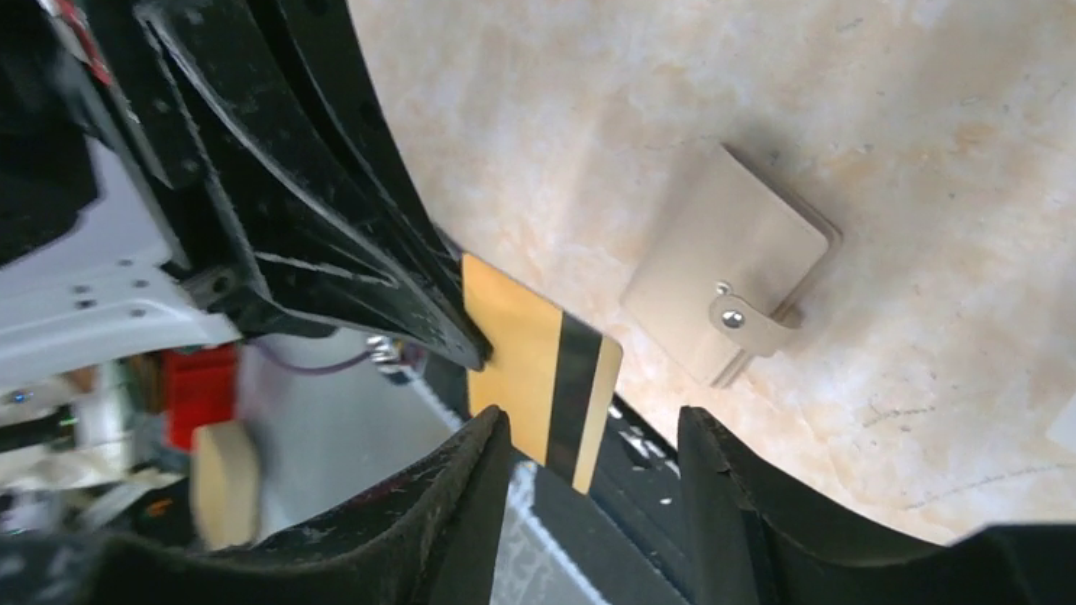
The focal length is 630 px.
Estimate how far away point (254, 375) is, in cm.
79.4
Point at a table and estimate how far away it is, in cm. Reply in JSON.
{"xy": [942, 152], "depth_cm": 25.2}
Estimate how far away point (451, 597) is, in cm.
9.2
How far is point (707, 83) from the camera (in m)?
0.320
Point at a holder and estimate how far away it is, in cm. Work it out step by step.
Location: (724, 268)
Opposite edges: (667, 352), (788, 192)
Size in pixels = sqrt((788 - 667)**2 + (352 - 192)**2) = 201 px
True size ~ 10.4 cm
Distance from the camera = focal length * true size / size in pixels = 630 * 10.4 / 201 = 32.6 cm
